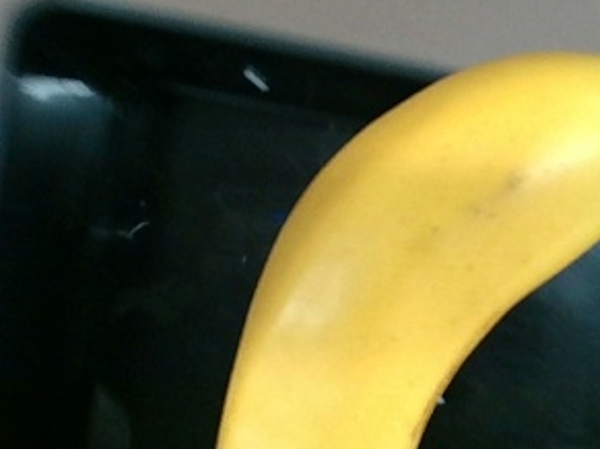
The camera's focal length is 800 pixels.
Query: What depth does the camera see the point at (491, 303) at in inches? No need to be exact. Spell it out.
Result: five inches
Query: Could you tell me how far apart the point at (481, 268) and the point at (590, 171) really are in inches? No need to be exact. Spell it out.
Result: one inch
Query: By how much does the camera's distance to the point at (147, 5) exceed its distance to the point at (300, 377) in inches? No need to be exact. Spell it out.
Result: eight inches
